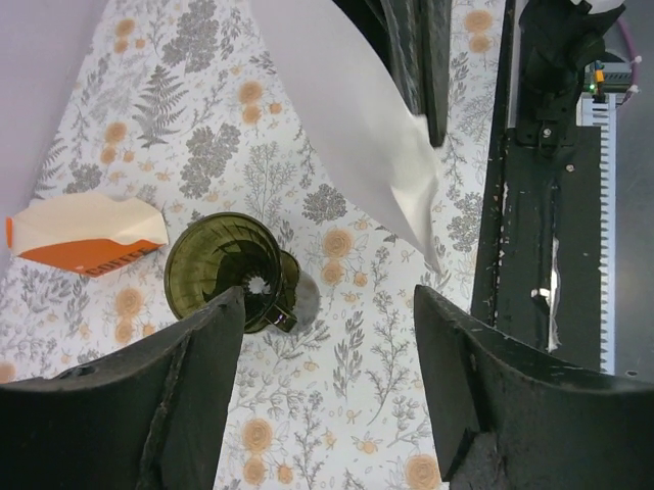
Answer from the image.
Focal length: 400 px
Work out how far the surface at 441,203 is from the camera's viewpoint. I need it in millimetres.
about 523 millimetres
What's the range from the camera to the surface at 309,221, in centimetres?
about 55.2 centimetres
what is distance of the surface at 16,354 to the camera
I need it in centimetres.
about 58.8 centimetres
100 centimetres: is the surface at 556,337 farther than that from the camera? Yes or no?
no
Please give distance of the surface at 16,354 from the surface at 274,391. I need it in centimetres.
about 40.5 centimetres
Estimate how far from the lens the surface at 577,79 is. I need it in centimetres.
about 49.7 centimetres
